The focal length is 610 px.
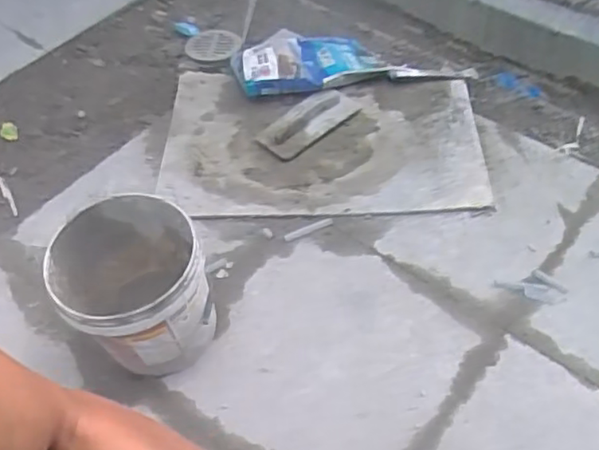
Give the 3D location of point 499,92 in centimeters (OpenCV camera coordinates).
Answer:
(58.3, -38.7, 177.9)

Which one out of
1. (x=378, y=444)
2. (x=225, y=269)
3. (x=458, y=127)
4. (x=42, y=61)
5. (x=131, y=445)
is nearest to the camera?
(x=131, y=445)

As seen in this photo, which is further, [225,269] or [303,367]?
[225,269]

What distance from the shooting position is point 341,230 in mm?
1516

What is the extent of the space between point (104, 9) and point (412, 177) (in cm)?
137.6

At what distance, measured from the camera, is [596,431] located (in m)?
1.19

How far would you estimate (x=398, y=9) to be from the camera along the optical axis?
2.21 m

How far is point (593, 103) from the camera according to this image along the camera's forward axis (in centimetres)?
189.3

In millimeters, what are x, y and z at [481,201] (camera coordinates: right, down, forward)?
(448, -58, 1498)

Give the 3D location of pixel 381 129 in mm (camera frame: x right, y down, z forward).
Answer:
(225, -260, 1662)

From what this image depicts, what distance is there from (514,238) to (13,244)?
1.27 metres

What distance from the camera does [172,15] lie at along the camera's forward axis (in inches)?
85.60

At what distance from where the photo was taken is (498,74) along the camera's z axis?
1.90 m

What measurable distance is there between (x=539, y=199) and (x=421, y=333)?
46.8 cm

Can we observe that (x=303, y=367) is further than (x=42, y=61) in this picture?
No

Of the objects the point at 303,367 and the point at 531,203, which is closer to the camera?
the point at 303,367

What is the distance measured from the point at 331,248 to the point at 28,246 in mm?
789

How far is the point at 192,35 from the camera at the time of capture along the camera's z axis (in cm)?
203.5

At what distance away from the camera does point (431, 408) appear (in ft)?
4.09

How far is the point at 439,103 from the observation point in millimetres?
1678

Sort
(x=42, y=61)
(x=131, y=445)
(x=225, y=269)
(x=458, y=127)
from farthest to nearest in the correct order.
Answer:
(x=42, y=61) → (x=458, y=127) → (x=225, y=269) → (x=131, y=445)

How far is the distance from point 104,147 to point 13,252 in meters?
0.42

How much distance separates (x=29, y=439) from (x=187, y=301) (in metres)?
0.87
